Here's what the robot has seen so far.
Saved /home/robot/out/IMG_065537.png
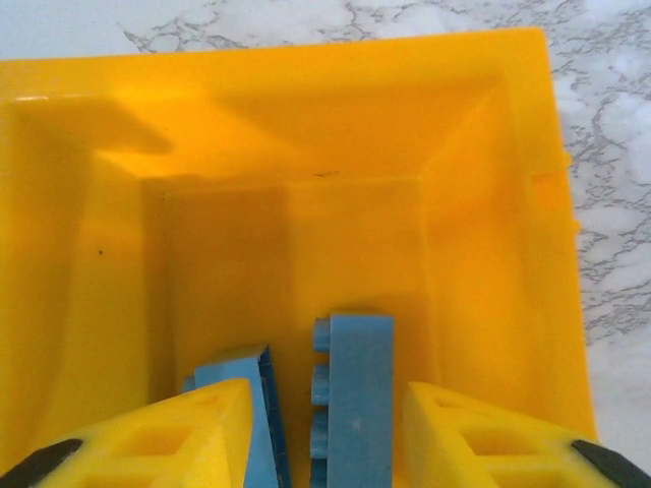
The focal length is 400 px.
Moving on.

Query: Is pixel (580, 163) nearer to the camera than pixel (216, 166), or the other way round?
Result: pixel (216, 166)
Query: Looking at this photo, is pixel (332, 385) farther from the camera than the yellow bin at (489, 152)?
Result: yep
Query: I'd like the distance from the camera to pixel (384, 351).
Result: around 118 millimeters
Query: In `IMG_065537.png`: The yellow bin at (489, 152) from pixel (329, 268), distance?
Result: around 76 millimeters
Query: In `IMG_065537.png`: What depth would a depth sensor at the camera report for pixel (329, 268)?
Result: around 152 millimeters
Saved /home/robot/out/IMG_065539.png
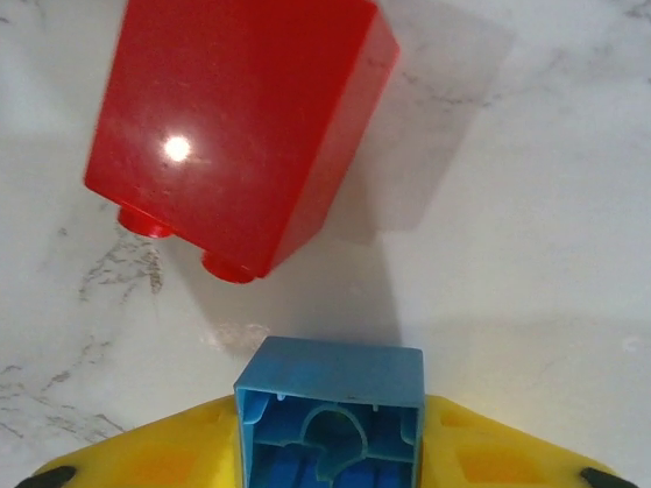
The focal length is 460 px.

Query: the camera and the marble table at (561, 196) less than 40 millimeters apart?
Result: nope
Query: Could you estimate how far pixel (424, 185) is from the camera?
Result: around 87 millimeters
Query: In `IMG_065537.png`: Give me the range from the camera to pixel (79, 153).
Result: around 99 millimeters
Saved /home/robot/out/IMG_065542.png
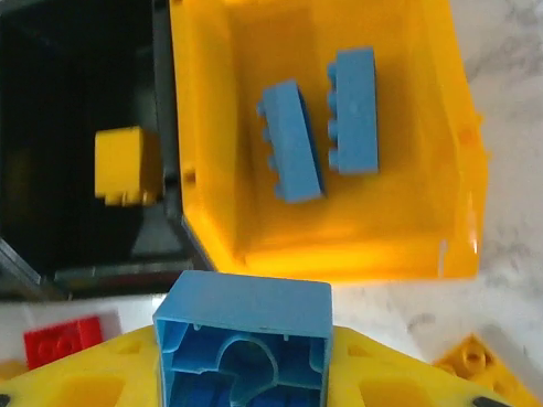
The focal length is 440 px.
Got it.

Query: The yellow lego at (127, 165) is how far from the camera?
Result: around 253 millimeters
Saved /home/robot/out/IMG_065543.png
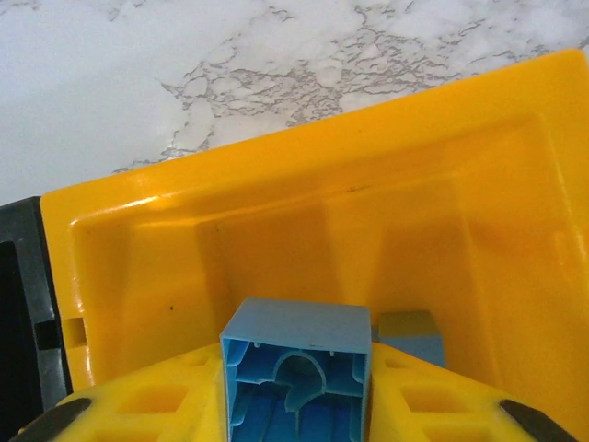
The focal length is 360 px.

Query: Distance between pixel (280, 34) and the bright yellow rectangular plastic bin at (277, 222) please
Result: around 81 millimeters
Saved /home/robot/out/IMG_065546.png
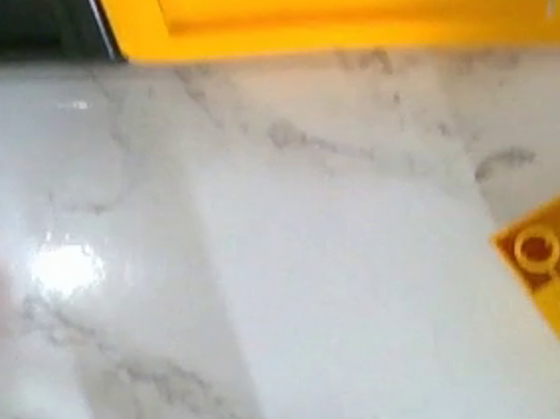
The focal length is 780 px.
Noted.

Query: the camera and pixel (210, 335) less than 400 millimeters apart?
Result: yep
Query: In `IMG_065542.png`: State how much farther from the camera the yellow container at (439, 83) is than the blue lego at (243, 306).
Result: around 86 millimeters
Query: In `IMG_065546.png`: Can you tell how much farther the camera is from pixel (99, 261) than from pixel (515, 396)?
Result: around 32 millimeters
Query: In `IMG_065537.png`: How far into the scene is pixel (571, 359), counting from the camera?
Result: around 77 millimeters
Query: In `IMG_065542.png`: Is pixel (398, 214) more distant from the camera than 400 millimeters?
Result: nope
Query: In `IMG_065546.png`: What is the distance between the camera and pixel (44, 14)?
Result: around 202 millimeters
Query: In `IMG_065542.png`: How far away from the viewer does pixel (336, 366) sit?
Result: around 76 millimeters
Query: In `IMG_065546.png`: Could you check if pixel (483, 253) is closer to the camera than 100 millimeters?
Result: nope
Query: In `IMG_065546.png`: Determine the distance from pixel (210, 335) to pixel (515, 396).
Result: around 82 millimeters
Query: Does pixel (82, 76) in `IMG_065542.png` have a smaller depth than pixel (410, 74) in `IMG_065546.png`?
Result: nope
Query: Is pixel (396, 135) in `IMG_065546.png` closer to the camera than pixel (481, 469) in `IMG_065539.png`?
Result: nope
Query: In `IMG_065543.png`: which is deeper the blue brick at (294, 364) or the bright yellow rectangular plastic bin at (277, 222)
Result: the bright yellow rectangular plastic bin
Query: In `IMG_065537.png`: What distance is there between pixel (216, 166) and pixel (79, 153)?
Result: around 40 millimeters
